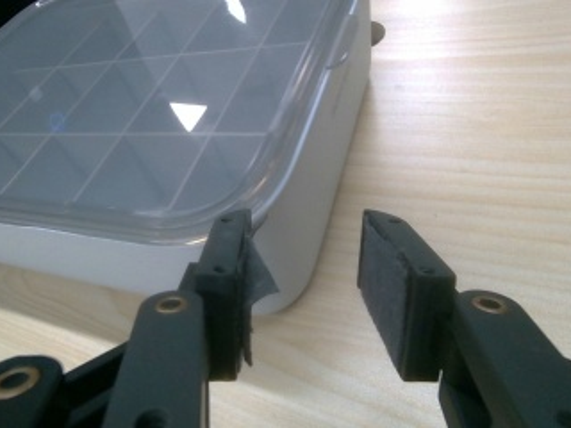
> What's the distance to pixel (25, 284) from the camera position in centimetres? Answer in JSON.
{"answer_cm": 25.4}
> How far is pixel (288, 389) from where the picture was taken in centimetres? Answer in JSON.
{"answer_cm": 18.0}
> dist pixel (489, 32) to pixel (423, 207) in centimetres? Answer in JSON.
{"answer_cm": 16.9}
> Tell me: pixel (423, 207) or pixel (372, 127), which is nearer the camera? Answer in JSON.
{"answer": "pixel (423, 207)"}
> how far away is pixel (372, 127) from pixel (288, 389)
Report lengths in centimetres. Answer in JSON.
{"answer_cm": 17.4}
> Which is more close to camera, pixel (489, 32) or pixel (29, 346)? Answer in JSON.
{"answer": "pixel (29, 346)"}
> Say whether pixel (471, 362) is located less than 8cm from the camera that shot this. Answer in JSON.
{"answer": true}
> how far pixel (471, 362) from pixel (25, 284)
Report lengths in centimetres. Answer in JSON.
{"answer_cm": 28.2}
